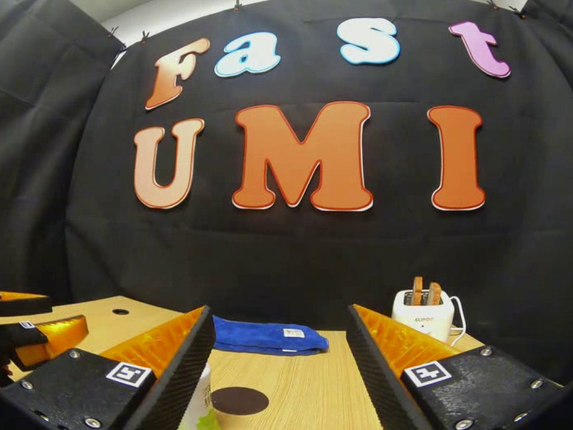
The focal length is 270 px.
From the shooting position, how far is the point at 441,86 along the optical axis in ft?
1.88

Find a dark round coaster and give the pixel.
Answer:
[239, 401]

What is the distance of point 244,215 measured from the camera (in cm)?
68.1

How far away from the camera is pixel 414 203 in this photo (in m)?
0.58

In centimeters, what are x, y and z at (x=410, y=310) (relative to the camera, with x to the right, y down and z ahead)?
(23.4, 20.8, 42.5)

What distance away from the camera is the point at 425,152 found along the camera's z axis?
57.9 cm

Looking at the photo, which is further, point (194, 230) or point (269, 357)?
point (194, 230)

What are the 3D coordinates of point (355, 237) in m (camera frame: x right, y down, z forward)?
(0.168, 0.063, 0.616)

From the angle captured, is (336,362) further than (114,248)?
No

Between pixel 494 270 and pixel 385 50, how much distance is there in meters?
0.81

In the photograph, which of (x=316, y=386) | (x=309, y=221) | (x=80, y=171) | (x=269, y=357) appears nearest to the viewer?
(x=316, y=386)

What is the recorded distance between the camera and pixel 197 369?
101mm

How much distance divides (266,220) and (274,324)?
12.60 inches

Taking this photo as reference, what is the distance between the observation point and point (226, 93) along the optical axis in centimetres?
73.0

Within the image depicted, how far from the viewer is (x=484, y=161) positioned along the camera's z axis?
21.06 inches

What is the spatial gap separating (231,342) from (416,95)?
85.9 centimetres

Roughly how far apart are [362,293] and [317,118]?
53.1cm

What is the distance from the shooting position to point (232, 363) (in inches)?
18.12
